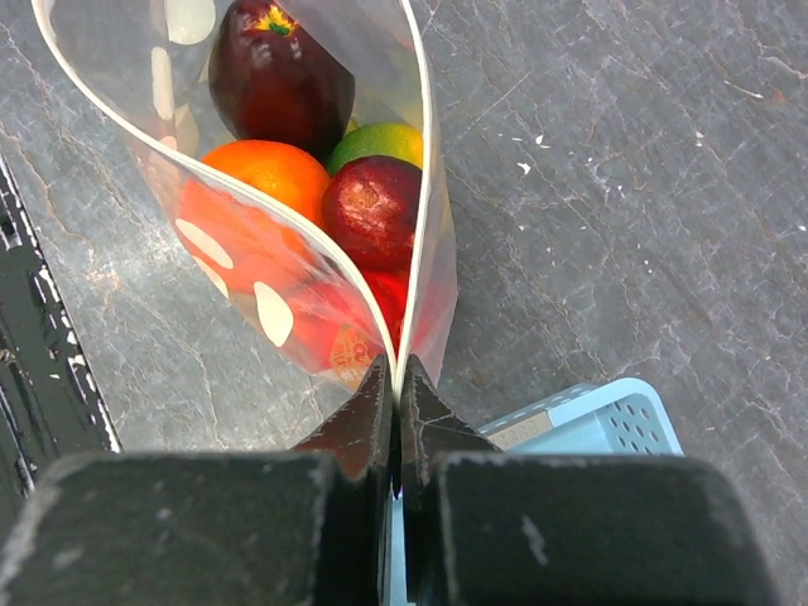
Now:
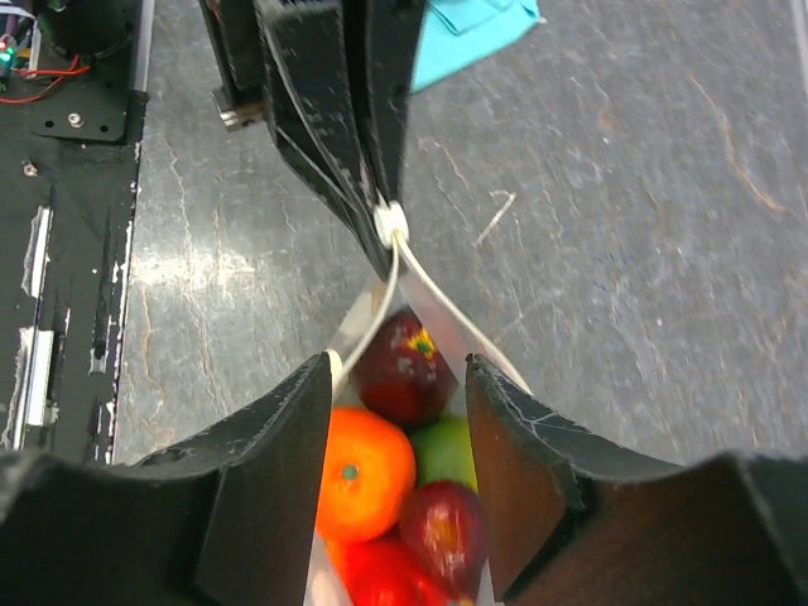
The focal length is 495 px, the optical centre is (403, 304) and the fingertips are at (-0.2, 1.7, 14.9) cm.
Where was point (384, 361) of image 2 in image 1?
[239, 60]
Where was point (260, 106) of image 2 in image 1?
out of view
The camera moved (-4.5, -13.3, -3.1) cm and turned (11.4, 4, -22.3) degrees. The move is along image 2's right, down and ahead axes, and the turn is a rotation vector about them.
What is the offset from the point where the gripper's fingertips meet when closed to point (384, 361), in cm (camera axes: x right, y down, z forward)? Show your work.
In image 1: (239, 60)
Lens distortion: small
With the camera's turn undone = (239, 60) rotated by (-11.4, -4, 22.3) degrees = (297, 121)
Shift in y = 121 - 361 = -240 px
Pixels from centre = 121 - 304 = -183 px
Depth = (focal length * move down - pixels from centre * move ahead) / shift = (495 * (-13.3) - (-183) * (-3.1)) / (-240) = (-6583.5 - 567.3) / (-240) = -7150.8 / (-240) = 29.8 cm
Right of the camera = (x - centre x) * depth / focal length = (384 - 403) * 29.8 / 495 = -1.1 cm
Down from the camera = (y - centre y) * depth / focal length = (361 - 304) * 29.8 / 495 = 3.4 cm
Offset = (right, down, depth) - fingertips = (-1.1, 3.4, 29.8) - (-0.2, 1.7, 14.9) = (-0.9, 1.7, 14.9) cm
Between the fingers? no
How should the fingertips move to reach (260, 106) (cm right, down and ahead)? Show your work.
In image 1: out of view, so can't triangulate
Depth: about 20.7 cm
Right of the camera = (x - centre x) * depth / focal length = (260 - 403) * 20.7 / 495 = -6.0 cm
Down from the camera = (y - centre y) * depth / focal length = (106 - 304) * 20.7 / 495 = -8.3 cm
Offset = (right, down, depth) - fingertips = (-6.0, -8.3, 20.7) - (-0.2, 1.7, 14.9) = (-5.8, -10.0, 5.8) cm
Between the fingers? no
